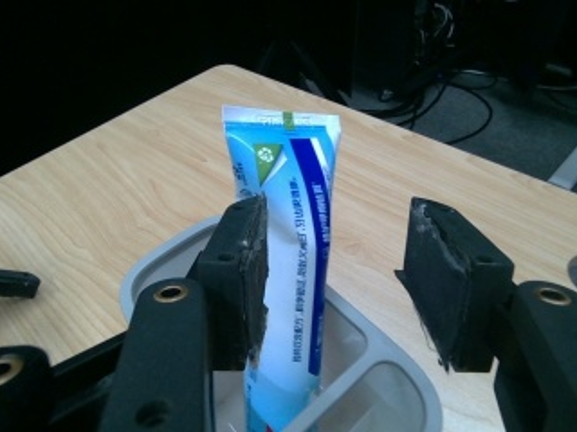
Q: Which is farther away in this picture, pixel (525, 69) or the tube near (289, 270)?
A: pixel (525, 69)
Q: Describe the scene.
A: A blue and white tube stands upright in a grey divided container on a light wood-grain table. Black gripper fingers with worn pads reach in from the bottom of the view, on either side. Behind the table, the background is dark, with some black cables on the floor.
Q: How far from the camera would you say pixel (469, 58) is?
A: 170.1 cm
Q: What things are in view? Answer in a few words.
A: Toothpaste-like tube, grey container, wooden table, black gripper, cables.
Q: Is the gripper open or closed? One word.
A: Open
